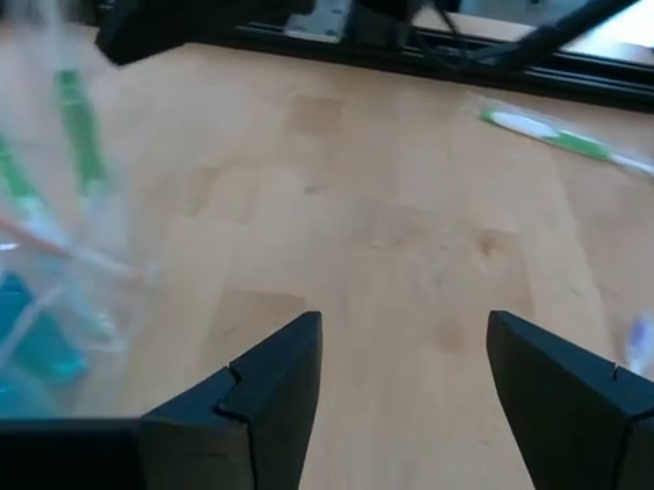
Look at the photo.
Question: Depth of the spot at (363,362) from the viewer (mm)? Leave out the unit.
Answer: 233

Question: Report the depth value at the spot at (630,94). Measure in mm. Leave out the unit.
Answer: 419

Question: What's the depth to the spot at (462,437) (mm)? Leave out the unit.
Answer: 209

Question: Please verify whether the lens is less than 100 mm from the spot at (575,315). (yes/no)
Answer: No.

